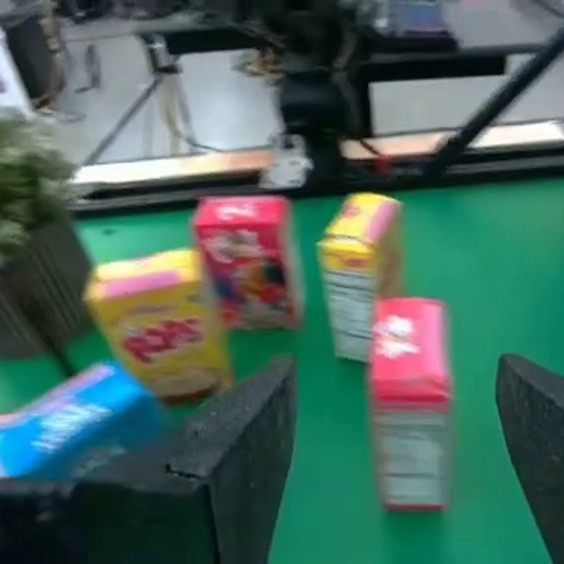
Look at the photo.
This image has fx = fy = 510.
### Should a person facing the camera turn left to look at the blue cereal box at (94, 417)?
no

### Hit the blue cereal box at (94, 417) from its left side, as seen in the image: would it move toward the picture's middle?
yes

